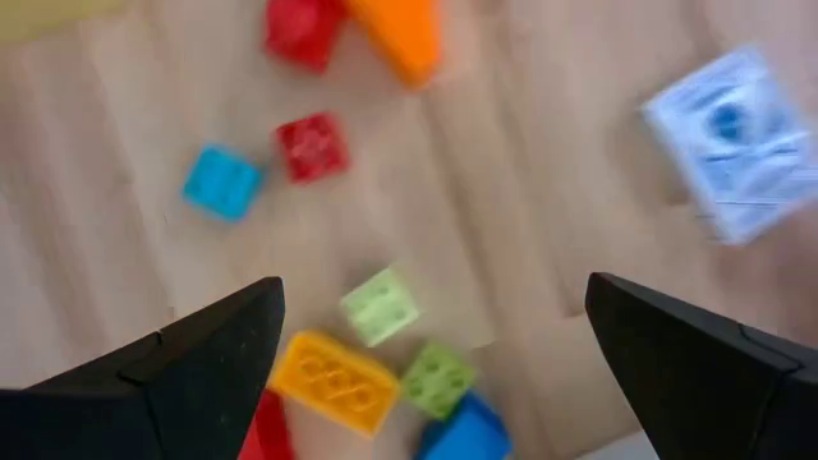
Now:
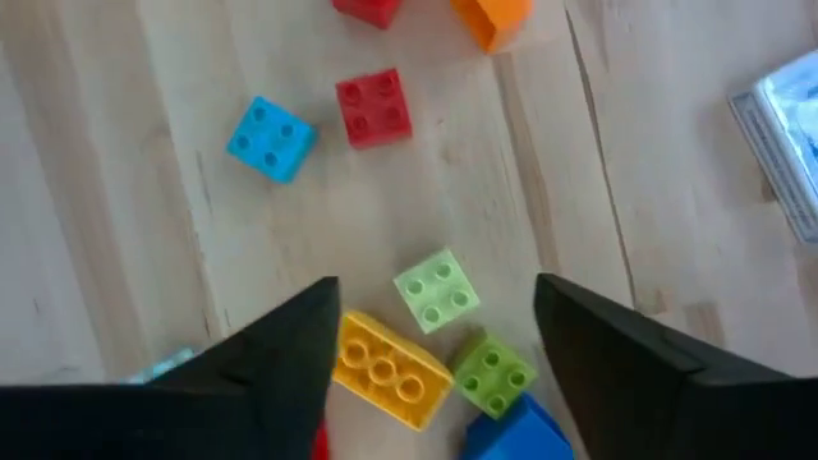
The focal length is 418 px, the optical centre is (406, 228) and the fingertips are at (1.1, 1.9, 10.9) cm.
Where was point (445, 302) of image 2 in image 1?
[387, 317]
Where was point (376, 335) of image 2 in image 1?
[328, 352]
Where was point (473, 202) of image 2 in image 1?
[409, 225]
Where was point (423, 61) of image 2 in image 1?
[357, 101]
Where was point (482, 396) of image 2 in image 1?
[427, 401]
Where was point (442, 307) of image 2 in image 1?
[385, 322]
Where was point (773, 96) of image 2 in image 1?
[665, 113]
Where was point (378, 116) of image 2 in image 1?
[317, 154]
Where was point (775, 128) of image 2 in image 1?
[670, 141]
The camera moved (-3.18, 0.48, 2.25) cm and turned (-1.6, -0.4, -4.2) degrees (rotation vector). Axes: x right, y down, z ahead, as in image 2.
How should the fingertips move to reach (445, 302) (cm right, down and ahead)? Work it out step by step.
Match in image 1: (387, 317)
Lens distortion: small
With the camera's turn undone = (387, 317) rotated by (1.6, 0.4, 4.2) degrees = (384, 303)
Shift in x = 384 - 445 = -61 px
Pixels from centre = 384 - 406 = -22 px
Depth = (focal length * move right - pixels from centre * move ahead) / shift = (418 * (-3.18) - (-22) * 2.25) / (-61) = (-1329.24 - (-49.5)) / (-61) = -1279.74 / (-61) = 21.0 cm
Right of the camera = (x - centre x) * depth / focal length = (445 - 406) * 21.0 / 418 = 2.0 cm
Down from the camera = (y - centre y) * depth / focal length = (302 - 228) * 21.0 / 418 = 3.7 cm
From the fingertips = (right, down, depth) - fingertips = (2.0, 3.7, 21.0) - (1.1, 1.9, 10.9) = (0.9, 1.8, 10.1) cm
If I closed now, would that point be between the fingertips? no
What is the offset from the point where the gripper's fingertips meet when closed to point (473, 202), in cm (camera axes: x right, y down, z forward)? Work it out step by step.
Match in image 1: (409, 225)
Lens distortion: small
With the camera's turn undone = (409, 225) rotated by (1.6, 0.4, 4.2) degrees = (413, 214)
Shift in x = 413 - 473 = -60 px
Pixels from centre = 413 - 406 = 7 px
Depth = (focal length * move right - pixels from centre * move ahead) / shift = (418 * (-3.18) - 7 * 2.25) / (-60) = (-1329.24 - 15.75) / (-60) = -1344.99 / (-60) = 22.4 cm
Right of the camera = (x - centre x) * depth / focal length = (473 - 406) * 22.4 / 418 = 3.6 cm
Down from the camera = (y - centre y) * depth / focal length = (202 - 228) * 22.4 / 418 = -1.4 cm
From the fingertips = (right, down, depth) - fingertips = (3.6, -1.4, 22.4) - (1.1, 1.9, 10.9) = (2.5, -3.3, 11.5) cm
If I closed now, would that point be between the fingertips? no
